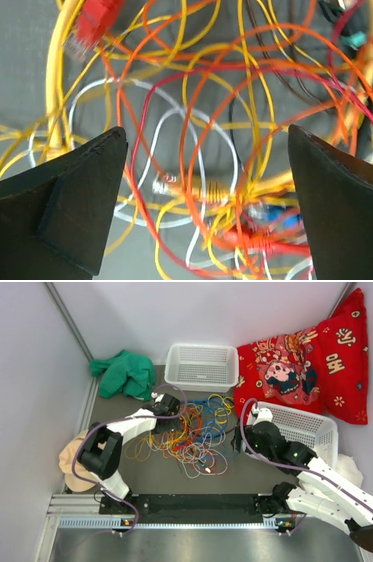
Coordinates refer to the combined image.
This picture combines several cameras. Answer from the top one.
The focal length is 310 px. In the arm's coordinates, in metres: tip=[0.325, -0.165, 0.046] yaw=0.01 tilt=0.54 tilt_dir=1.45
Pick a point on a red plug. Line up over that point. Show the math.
Red plug: pixel (98, 4)
Going straight down, the gripper lands at: (202, 112)
Gap right in the picture ≈ -0.045 m
Gap up in the picture ≈ 0.061 m
Picture right, in the arm's axes = (cos(yaw), sin(yaw)) = (cos(0.01), sin(0.01)) = (1.000, 0.010)
Picture up, in the arm's axes = (-sin(yaw), cos(yaw)) = (-0.010, 1.000)
Move = gap right · picture right + gap up · picture up = -0.045 · (1.000, 0.010) + 0.061 · (-0.010, 1.000) = (-0.046, 0.061) m
Target = tip + move = (0.325, -0.165) + (-0.046, 0.061) = (0.279, -0.104) m
Length of the move = √((-0.046)² + 0.061²) = 0.076 m
Lined up to begin with (within 0.02 m)? 0.076 ≥ 0.02, so no
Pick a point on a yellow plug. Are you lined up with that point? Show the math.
Yellow plug: pixel (215, 193)
Going straight down, the gripper lands at: (202, 112)
Gap right in the picture ≈ 0.007 m
Gap up in the picture ≈ -0.052 m
Picture right, in the arm's axes = (cos(yaw), sin(yaw)) = (cos(0.01), sin(0.01)) = (1.000, 0.010)
Picture up, in the arm's axes = (-sin(yaw), cos(yaw)) = (-0.010, 1.000)
Move = gap right · picture right + gap up · picture up = 0.007 · (1.000, 0.010) + (-0.052) · (-0.010, 1.000) = (0.008, -0.052) m
Target = tip + move = (0.325, -0.165) + (0.008, -0.052) = (0.333, -0.217) m
Length of the move = √(0.008² + (-0.052)²) = 0.053 m
Lined up (within 0.02 m)? 0.053 ≥ 0.02, so no
